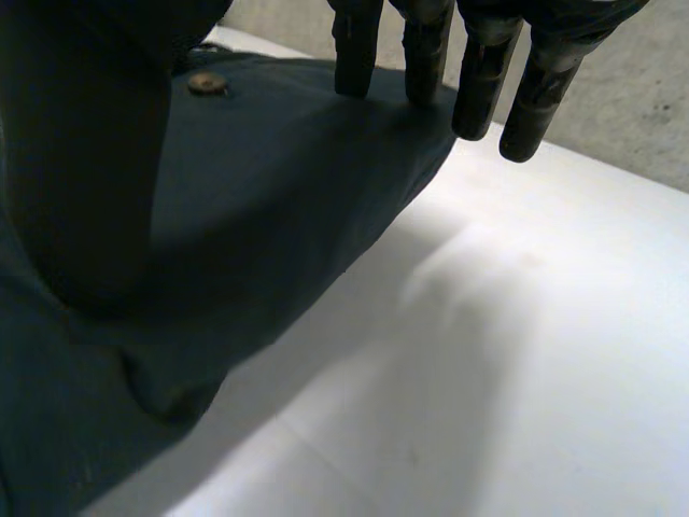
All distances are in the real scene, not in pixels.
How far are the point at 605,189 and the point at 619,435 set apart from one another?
309mm

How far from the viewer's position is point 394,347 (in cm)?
30.1

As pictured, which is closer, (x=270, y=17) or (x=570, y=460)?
(x=570, y=460)

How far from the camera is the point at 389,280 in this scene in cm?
34.4

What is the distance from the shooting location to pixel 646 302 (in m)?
0.356

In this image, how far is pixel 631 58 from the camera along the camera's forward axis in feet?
1.555

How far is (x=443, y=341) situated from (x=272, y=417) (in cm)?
13.1

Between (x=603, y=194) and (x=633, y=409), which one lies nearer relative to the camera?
(x=633, y=409)

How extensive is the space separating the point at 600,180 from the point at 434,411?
1.236 ft

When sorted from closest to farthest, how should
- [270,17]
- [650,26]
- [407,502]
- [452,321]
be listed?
[407,502] → [452,321] → [650,26] → [270,17]

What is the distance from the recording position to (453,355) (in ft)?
0.987

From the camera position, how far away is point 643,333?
330 mm

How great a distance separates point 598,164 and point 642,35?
0.142 metres

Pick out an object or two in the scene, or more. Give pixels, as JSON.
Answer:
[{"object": "button", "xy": [207, 82]}]

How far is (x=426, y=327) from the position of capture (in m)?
0.315

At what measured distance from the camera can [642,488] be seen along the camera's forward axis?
0.247 metres

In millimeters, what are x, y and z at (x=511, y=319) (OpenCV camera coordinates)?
(133, 50, 329)

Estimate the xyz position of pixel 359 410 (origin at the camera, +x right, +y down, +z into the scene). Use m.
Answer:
(0.012, 0.098, 0.267)
